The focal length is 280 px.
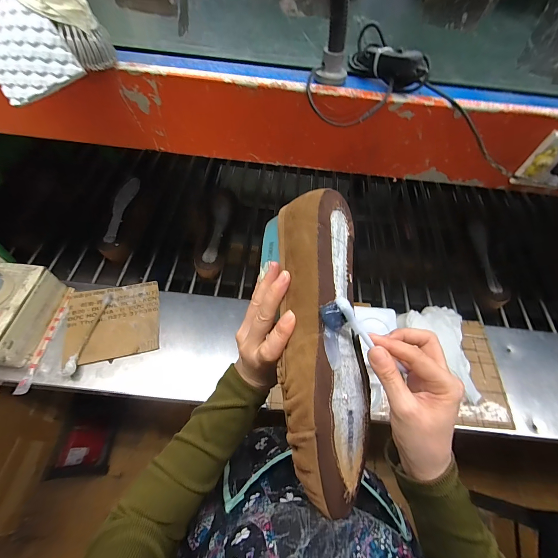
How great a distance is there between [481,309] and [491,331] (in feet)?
0.285

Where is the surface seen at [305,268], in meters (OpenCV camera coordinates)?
(0.022, -0.009, 0.244)

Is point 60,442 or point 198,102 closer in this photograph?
point 198,102

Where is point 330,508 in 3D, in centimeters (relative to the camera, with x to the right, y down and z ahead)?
(4.0, 17.8, 22.0)

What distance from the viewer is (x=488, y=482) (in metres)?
1.237

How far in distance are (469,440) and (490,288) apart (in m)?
0.966

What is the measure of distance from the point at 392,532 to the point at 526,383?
0.599 meters

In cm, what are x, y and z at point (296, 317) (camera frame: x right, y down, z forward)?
(1.5, 3.2, 23.6)

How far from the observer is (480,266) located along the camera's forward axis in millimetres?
788

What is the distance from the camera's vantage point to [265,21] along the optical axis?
0.414m

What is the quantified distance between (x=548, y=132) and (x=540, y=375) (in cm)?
58.2

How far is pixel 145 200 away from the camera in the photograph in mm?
854

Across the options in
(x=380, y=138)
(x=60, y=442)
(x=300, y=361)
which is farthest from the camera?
(x=60, y=442)

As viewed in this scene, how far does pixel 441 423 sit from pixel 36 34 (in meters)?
0.486

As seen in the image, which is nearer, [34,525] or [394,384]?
[394,384]

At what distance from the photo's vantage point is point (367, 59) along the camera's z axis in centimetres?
31.9

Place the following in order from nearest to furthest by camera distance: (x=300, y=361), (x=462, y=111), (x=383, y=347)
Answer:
(x=300, y=361) → (x=383, y=347) → (x=462, y=111)

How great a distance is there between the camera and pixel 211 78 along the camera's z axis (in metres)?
0.309

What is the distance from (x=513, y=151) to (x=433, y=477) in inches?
14.84

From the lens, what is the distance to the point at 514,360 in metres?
0.656

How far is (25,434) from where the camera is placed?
73.3 centimetres

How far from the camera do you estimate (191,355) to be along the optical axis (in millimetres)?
617

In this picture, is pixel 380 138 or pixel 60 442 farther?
pixel 60 442
